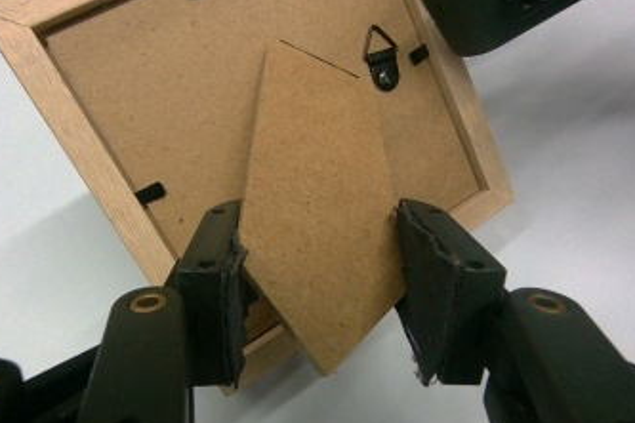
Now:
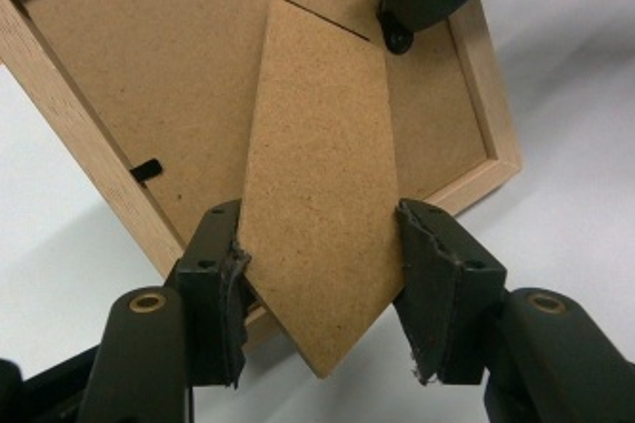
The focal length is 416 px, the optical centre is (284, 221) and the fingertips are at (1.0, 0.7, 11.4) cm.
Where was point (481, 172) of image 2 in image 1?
[474, 202]
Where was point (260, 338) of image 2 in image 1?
[256, 371]
